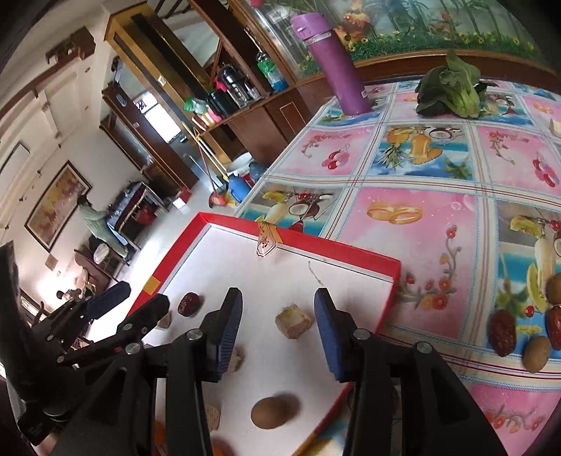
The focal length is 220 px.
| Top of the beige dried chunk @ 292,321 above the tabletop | 3.0 centimetres |
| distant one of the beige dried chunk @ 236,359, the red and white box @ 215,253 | the red and white box |
